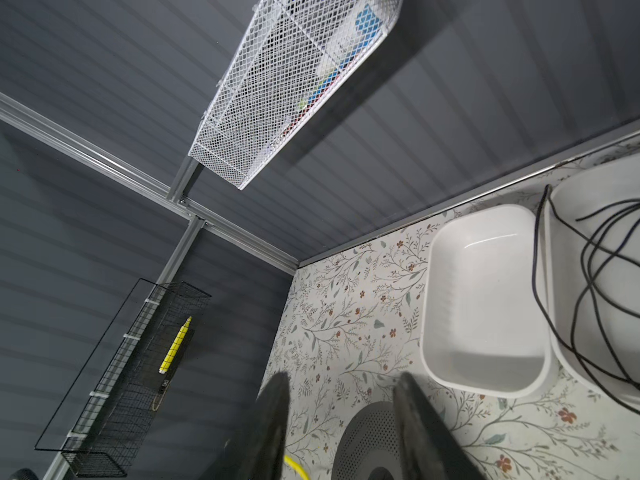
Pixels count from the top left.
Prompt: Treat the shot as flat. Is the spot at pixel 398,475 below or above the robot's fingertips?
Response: Below

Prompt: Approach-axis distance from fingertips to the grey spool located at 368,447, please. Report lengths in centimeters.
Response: 15.4 cm

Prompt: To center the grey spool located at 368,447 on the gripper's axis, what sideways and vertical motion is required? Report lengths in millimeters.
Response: Right: 40 mm and down: 343 mm

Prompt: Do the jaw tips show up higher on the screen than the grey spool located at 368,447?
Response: Yes

